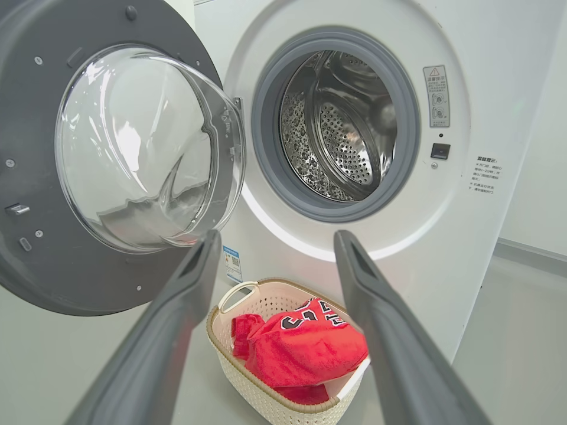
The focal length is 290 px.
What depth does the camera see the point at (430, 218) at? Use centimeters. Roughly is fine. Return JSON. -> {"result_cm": 46}
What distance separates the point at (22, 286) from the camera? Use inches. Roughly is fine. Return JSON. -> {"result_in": 11}
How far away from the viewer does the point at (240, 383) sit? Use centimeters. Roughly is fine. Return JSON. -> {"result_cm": 49}
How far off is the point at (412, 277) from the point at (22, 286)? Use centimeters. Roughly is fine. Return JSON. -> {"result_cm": 53}
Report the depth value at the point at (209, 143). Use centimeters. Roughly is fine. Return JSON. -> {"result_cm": 42}
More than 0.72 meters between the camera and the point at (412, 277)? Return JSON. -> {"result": false}
